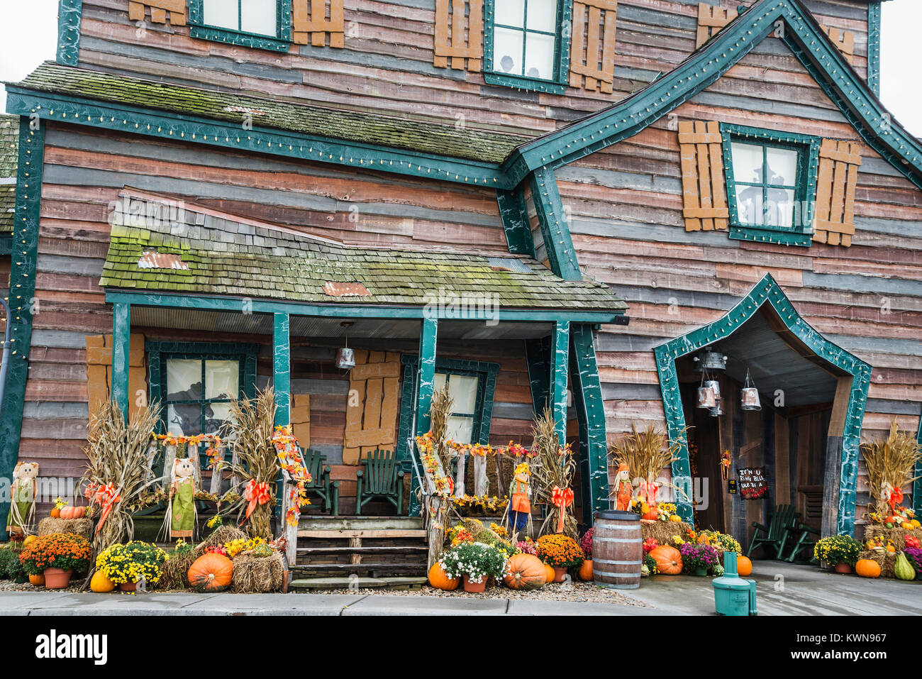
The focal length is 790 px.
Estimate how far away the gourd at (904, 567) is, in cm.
1046.9
